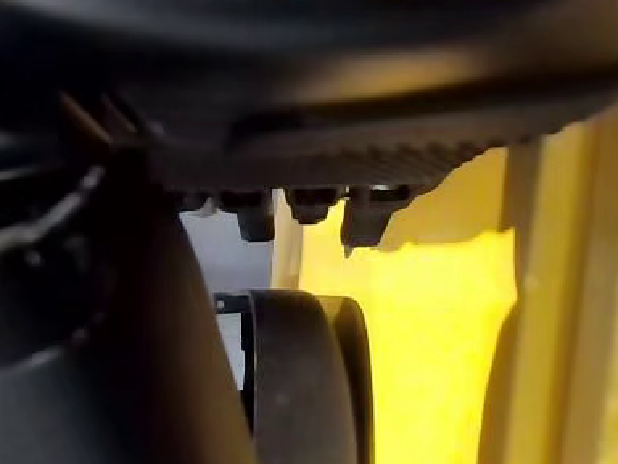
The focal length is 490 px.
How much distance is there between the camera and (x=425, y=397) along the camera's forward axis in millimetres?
128

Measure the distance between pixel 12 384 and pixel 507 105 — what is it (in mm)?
57

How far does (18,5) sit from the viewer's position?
0.148ft

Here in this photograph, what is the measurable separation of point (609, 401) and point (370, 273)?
9.0 centimetres

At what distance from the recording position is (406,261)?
0.151 meters

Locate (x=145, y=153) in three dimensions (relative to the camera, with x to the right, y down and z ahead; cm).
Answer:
(-2.0, -0.9, 5.9)

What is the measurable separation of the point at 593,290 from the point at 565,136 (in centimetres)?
2.7

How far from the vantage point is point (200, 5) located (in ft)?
0.152

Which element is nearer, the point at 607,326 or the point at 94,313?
the point at 94,313

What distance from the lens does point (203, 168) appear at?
6.7cm

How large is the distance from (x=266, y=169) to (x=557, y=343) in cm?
5.2

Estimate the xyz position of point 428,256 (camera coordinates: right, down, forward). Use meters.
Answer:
(0.031, 0.007, 0.131)

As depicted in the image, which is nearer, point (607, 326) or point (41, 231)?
point (41, 231)

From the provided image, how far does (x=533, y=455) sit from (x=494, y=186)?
0.057 meters

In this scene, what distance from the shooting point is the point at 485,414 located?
108 mm

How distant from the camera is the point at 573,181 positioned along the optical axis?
0.256 ft

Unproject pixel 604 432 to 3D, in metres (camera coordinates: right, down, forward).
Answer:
(0.054, 0.037, 0.093)

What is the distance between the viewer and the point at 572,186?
7.8 centimetres

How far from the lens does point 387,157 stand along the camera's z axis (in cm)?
7.2
